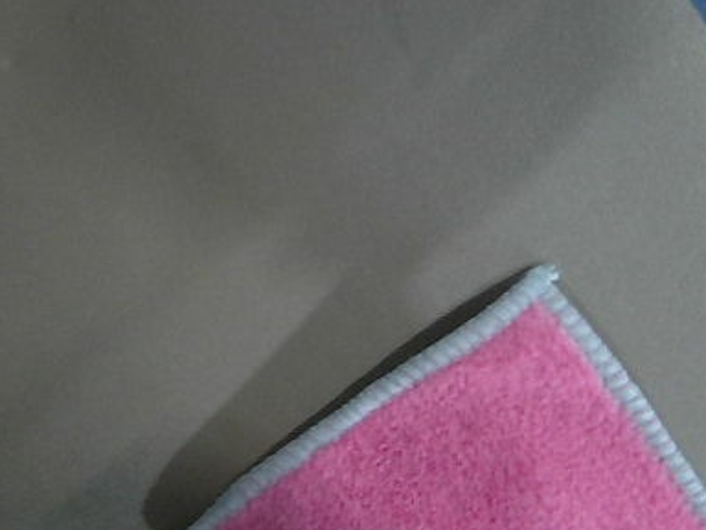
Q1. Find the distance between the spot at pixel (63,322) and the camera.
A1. In this image, the depth of the spot at pixel (63,322) is roughly 8.0 in.

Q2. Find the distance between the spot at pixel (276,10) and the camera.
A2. In this image, the depth of the spot at pixel (276,10) is roughly 7.6 in.

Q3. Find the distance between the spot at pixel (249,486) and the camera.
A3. In this image, the depth of the spot at pixel (249,486) is roughly 8.5 in.

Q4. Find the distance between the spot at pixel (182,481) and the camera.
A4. In this image, the depth of the spot at pixel (182,481) is roughly 8.5 in.

